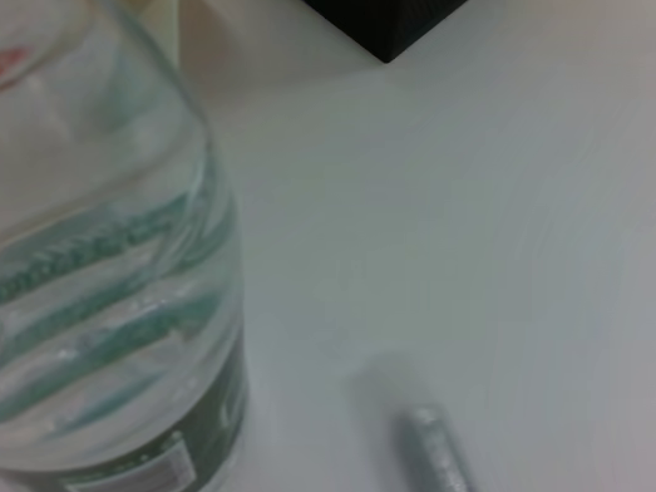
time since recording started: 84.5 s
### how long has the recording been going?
it's been going for 84.5 s.

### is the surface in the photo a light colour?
yes, it's a pale whitish-grey surface.

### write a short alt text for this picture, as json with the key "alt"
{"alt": "a clear plastic bottle on a pale surface, with a blurry silvery object and the corner of something black nearby"}

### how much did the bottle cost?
can't tell from the photo

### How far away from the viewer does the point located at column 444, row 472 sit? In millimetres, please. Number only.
204

